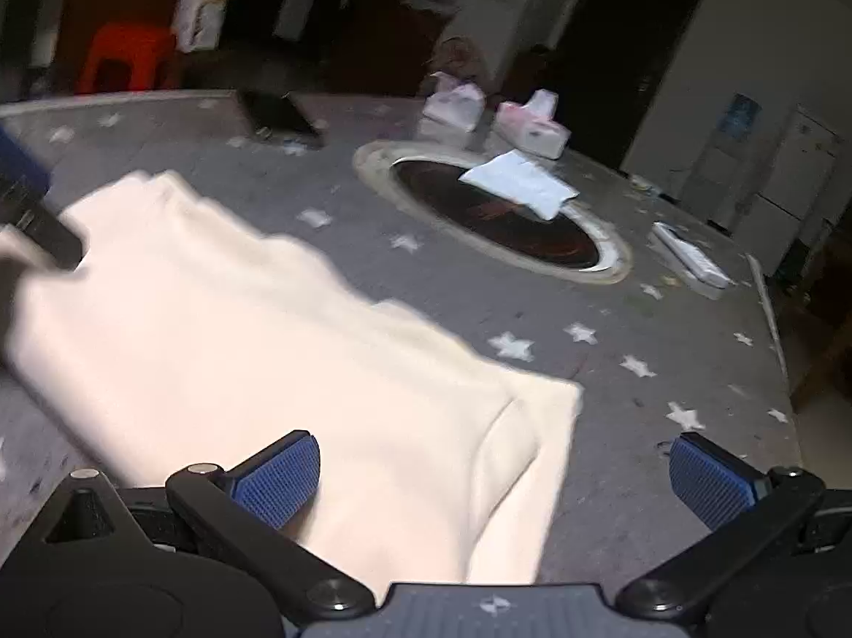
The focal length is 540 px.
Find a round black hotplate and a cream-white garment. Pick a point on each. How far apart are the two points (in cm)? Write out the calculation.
Round black hotplate: pixel (504, 223), depth ≈ 53.3 cm
Cream-white garment: pixel (196, 338), depth ≈ 19.2 cm
Difference across the image ≈ 15.9 cm
Depth difference = 53.3 − 19.2 = 34.1 cm
Straight-line distance = √(difference across the image² + depth difference²) = √(15.9² + 34.1²) = 37.6 cm
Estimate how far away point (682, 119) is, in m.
4.464
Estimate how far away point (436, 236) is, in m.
0.425
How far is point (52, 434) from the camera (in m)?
0.143
